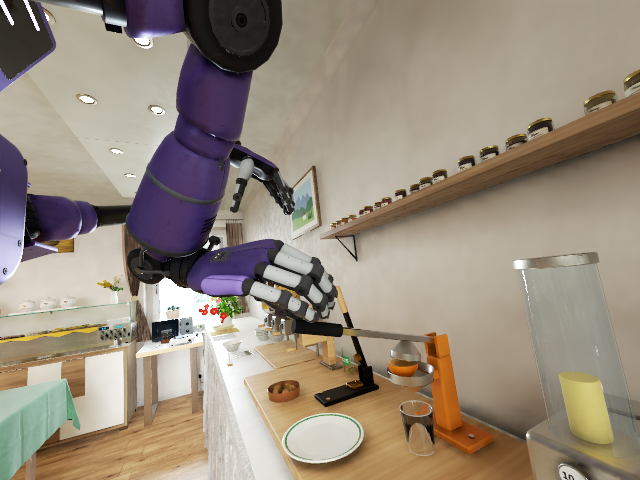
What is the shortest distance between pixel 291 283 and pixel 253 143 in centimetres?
205.9

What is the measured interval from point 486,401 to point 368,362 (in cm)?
58.6

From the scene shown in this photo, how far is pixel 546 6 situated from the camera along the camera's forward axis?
1.965 feet

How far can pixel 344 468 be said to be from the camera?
586 mm

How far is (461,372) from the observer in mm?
827

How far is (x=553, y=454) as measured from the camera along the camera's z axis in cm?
35.4

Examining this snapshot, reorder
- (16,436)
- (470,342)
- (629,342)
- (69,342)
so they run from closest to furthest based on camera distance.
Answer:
(629,342)
(470,342)
(16,436)
(69,342)

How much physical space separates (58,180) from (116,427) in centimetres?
251.7

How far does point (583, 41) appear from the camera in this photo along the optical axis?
0.55 metres

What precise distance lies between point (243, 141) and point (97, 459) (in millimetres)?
2974

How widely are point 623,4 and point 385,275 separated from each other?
918 millimetres

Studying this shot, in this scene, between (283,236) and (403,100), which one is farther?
(283,236)

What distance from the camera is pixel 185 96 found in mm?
363

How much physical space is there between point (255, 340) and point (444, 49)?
215.0 cm

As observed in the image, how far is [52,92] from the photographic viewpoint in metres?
1.38

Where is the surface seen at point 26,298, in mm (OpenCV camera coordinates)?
(-3341, 666, 3027)

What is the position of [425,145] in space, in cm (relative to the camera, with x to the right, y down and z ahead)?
(36.5, -32.7, 92.0)

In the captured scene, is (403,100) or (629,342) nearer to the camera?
(629,342)

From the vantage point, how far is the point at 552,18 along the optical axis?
590 millimetres

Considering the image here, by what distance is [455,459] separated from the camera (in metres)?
0.58

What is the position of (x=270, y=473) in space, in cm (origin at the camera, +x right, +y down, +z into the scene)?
(-11.9, 56.0, 63.8)

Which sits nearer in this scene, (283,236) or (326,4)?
(326,4)

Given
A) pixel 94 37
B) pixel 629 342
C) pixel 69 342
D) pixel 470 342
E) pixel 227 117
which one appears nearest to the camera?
pixel 227 117
